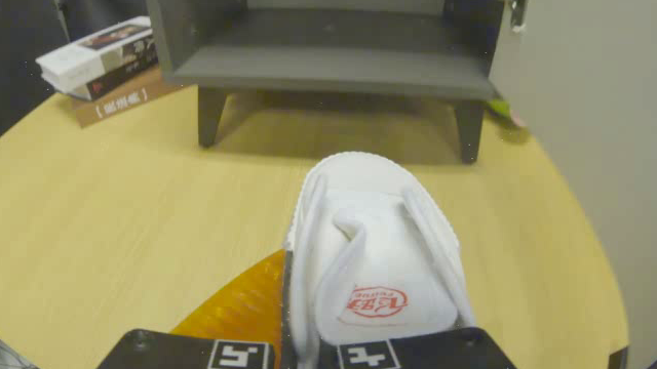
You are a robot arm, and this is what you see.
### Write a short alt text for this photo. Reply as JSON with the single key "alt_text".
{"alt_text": "A gripper at a white shoe-like item on a light wood surface, with a dark grey open shelf unit behind it"}

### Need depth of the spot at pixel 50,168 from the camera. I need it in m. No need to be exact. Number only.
0.35

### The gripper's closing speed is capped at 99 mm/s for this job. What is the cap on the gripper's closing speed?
99 mm/s

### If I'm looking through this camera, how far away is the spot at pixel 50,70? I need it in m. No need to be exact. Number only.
0.36

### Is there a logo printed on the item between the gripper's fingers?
Yes, there is a red oval logo printed on it.

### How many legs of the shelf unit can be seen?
Two legs

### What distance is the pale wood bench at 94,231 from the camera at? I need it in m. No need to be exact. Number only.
0.29

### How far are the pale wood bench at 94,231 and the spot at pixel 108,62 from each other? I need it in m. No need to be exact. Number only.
0.32

